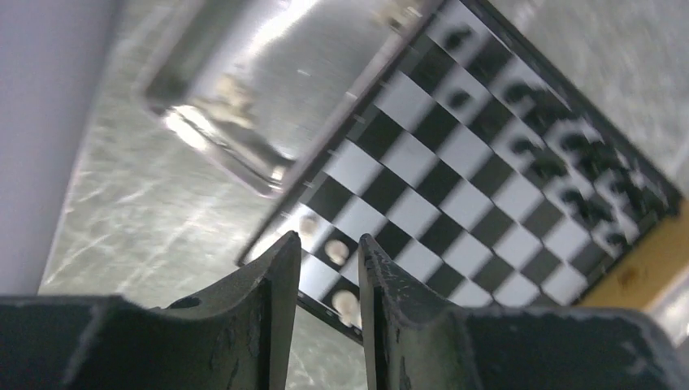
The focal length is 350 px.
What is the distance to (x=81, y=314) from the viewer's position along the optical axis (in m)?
0.03

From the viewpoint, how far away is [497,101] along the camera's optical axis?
27.2cm

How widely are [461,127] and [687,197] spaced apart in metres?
0.21

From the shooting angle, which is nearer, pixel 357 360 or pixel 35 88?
pixel 35 88

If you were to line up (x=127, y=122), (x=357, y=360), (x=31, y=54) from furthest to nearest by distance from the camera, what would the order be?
1. (x=357, y=360)
2. (x=127, y=122)
3. (x=31, y=54)

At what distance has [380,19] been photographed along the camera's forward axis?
0.872 feet

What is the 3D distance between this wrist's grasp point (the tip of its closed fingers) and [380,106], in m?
0.15

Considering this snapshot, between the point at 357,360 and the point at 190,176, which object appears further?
the point at 357,360

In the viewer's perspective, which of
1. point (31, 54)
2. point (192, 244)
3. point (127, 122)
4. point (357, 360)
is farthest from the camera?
point (357, 360)

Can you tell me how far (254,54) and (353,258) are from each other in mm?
181

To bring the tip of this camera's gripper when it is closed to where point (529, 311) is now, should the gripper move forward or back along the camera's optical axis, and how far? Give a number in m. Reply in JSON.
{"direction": "back", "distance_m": 0.115}

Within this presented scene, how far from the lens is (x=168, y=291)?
1.035 ft

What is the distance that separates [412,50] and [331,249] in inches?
6.55

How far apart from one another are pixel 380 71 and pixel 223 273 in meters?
0.22

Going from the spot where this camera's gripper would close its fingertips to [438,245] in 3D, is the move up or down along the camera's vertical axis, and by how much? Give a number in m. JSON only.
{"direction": "down", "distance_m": 0.024}

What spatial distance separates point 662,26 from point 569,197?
154 millimetres

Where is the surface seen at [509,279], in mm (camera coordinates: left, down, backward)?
(-149, 73, -312)

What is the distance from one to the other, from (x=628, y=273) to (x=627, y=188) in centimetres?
8.1

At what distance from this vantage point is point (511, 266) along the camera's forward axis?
1.012 feet

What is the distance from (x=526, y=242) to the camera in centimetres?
30.4

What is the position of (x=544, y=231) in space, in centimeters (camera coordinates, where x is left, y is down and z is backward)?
(-17.4, 2.9, -30.2)

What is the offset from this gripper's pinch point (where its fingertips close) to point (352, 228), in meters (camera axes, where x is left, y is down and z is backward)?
(-0.013, 0.009, -0.143)

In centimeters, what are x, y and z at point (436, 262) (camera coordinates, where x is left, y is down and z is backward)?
(-8.1, 5.6, -30.3)

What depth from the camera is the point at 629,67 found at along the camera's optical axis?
288 mm

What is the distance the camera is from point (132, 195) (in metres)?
0.29

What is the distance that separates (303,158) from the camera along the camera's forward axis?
29.0 cm

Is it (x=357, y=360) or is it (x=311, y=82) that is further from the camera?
(x=357, y=360)
